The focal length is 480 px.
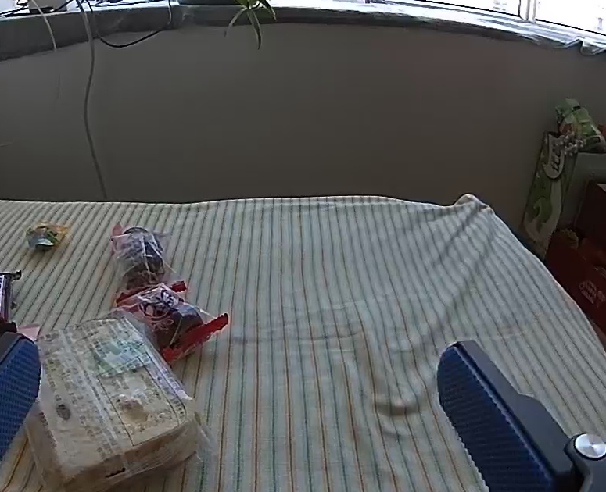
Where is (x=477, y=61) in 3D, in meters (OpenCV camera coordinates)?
(0.328, -0.326, 0.794)

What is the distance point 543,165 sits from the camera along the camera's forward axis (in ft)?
2.94

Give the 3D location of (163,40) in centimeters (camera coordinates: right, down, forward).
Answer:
(-22.0, -33.3, 70.3)

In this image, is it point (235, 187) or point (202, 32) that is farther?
point (235, 187)

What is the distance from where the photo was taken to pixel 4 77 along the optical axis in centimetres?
69.2

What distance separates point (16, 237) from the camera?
0.40m

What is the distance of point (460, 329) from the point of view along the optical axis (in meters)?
0.34

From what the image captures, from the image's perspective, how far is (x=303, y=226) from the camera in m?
0.46

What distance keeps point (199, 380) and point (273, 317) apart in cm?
7.9

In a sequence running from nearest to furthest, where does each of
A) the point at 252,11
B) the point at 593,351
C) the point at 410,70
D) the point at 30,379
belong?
the point at 30,379, the point at 593,351, the point at 252,11, the point at 410,70

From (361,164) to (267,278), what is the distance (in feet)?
1.72

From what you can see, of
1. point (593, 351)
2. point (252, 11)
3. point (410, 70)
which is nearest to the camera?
point (593, 351)

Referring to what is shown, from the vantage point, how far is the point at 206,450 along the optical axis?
0.24 metres

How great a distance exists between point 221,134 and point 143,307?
548 millimetres

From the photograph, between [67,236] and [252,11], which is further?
[252,11]

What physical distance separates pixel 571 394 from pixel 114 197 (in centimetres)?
77.9

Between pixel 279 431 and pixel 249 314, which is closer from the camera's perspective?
pixel 279 431

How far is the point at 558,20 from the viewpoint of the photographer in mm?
1503

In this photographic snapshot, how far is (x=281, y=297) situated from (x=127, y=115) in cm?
54.4

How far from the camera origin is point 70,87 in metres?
0.72

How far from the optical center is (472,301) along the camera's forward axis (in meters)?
0.37

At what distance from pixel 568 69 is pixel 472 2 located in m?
0.83

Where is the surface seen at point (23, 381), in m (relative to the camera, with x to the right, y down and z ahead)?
(-0.060, 0.032, 0.090)
